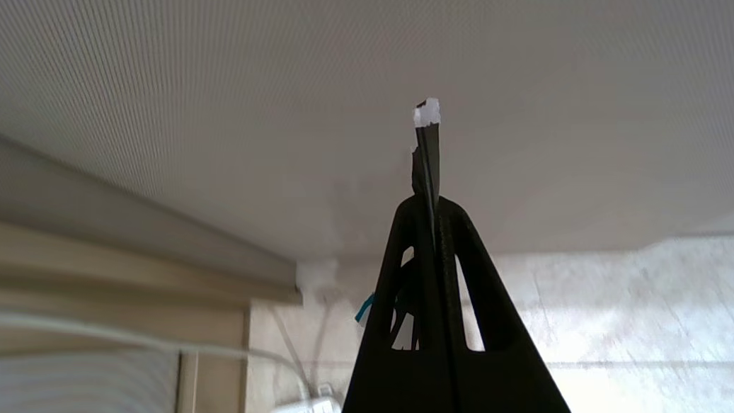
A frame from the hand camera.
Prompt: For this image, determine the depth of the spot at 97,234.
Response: It's 260 mm away.

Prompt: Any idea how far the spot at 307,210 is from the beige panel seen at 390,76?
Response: Estimated: 179 mm.

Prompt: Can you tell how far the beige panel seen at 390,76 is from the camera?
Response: Somewhere near 164 mm.

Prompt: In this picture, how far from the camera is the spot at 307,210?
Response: The depth is 330 mm.

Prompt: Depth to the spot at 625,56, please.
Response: Its depth is about 151 mm.

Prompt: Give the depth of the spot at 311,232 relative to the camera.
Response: Estimated at 401 mm.

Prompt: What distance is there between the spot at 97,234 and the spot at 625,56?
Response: Roughly 266 mm.

